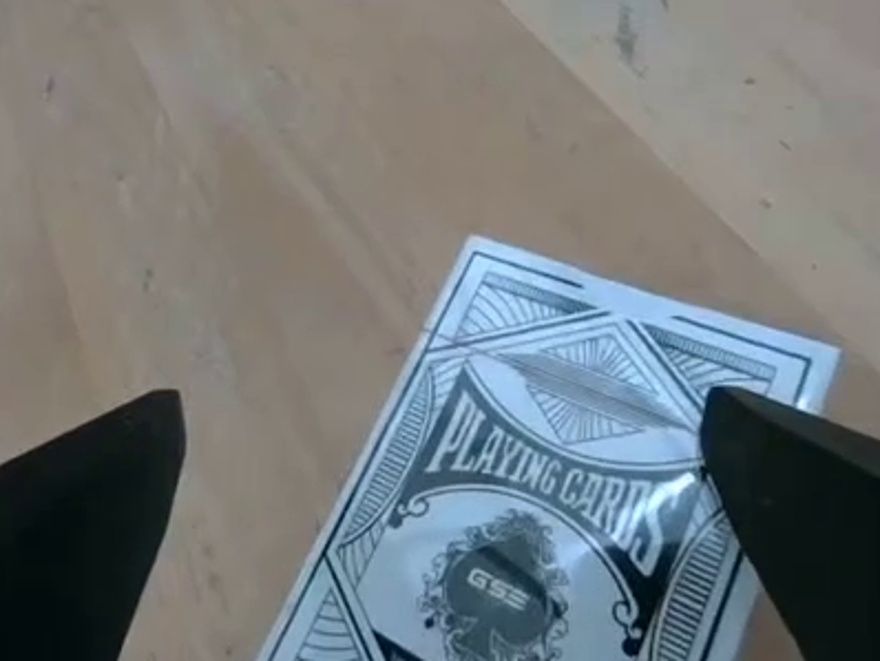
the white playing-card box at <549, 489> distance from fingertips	4 cm
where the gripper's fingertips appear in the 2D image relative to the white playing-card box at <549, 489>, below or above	above
